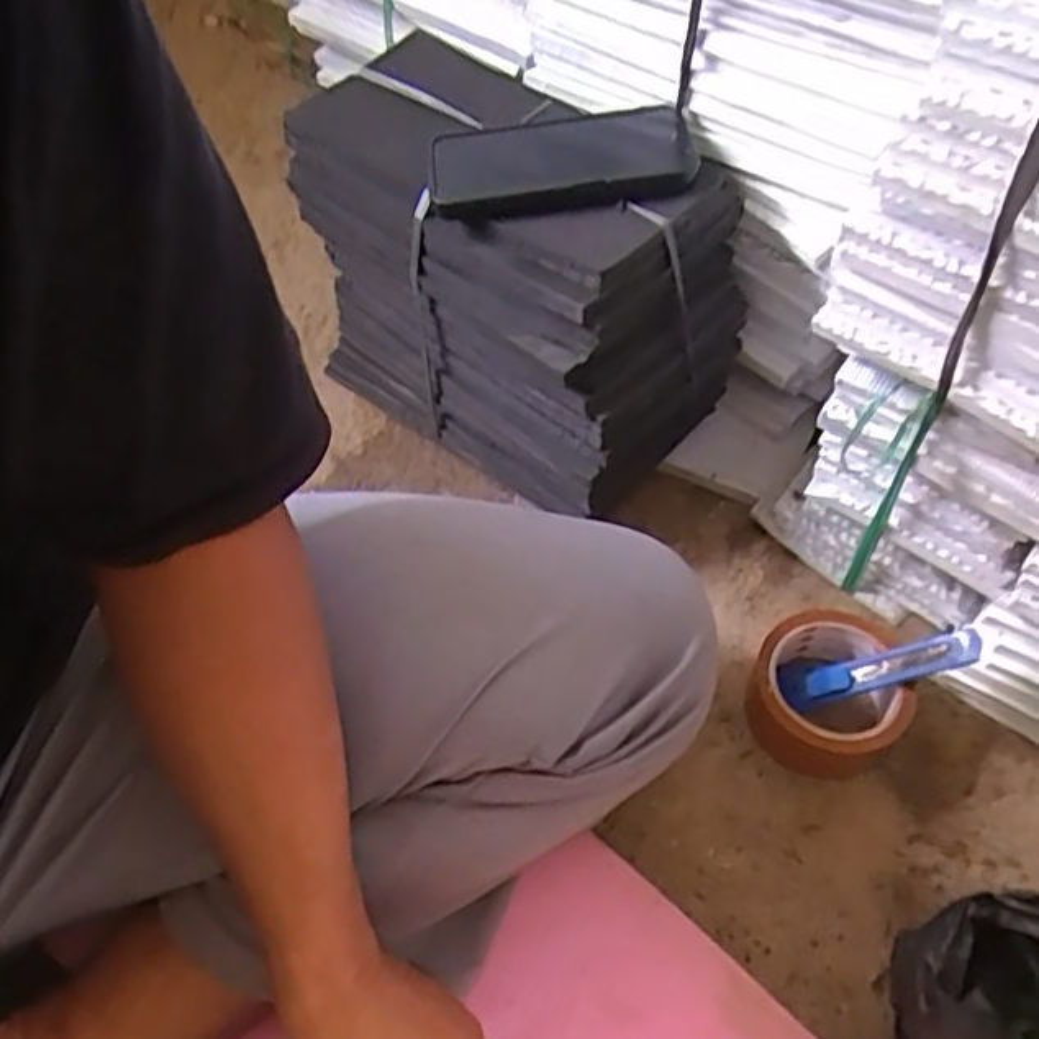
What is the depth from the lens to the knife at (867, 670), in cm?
59.0
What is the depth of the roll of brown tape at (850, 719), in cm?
60.7
